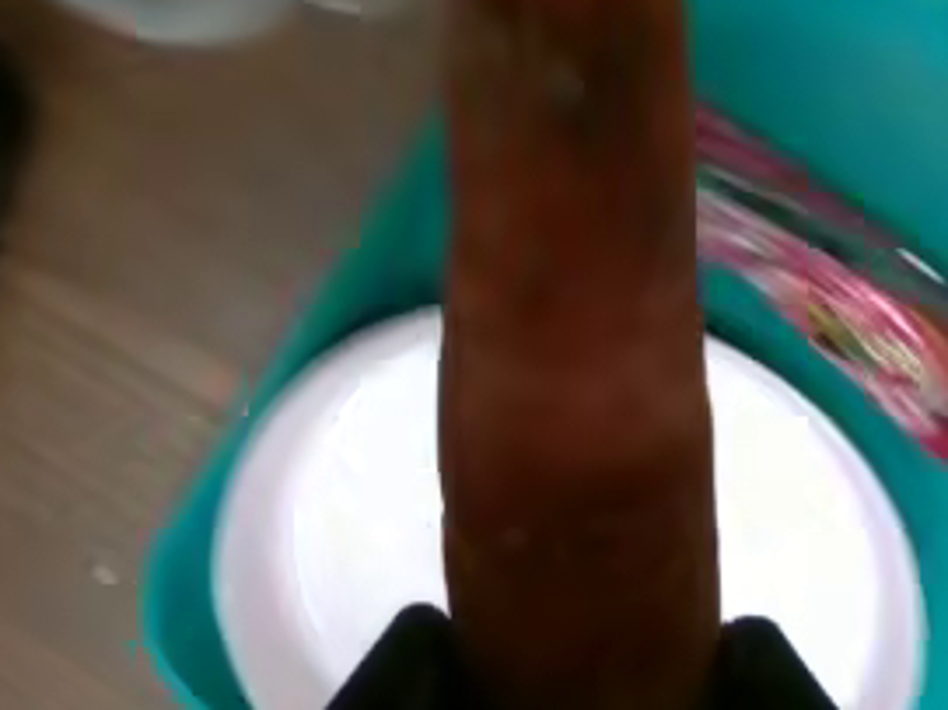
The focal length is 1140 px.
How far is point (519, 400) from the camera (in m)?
0.08
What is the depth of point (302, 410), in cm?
29.4
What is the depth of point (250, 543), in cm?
30.9
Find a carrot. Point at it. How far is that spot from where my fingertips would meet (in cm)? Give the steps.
Where the fingertips would meet: pixel (576, 668), depth ≈ 9.5 cm
Carrot: pixel (571, 389), depth ≈ 7.8 cm
Forward = object depth - fingertip depth = 7.8 - 9.5 = -1.7 cm
Right of the fingertips ≈ 0.0 cm
Down from the fingertips ≈ -2.5 cm
Straight-line distance = √(forward² + right² + down²) = √((-1.7)² + 0.0² + (-2.5)²) = 3.0 cm
